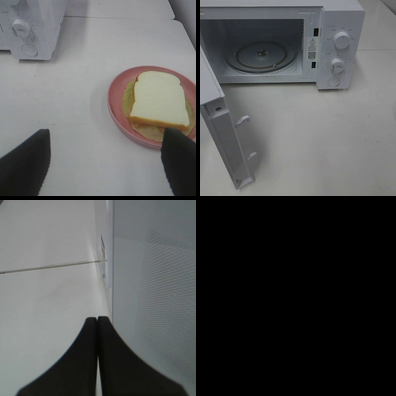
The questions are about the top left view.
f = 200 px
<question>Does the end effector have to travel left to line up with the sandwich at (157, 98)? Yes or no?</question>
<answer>No.</answer>
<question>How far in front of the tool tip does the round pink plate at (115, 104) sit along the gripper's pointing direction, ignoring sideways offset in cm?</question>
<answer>29.3 centimetres.</answer>
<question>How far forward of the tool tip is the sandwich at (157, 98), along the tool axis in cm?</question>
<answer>26.4 centimetres.</answer>
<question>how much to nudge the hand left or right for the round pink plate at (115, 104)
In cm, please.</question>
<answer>Right by 2.4 centimetres.</answer>
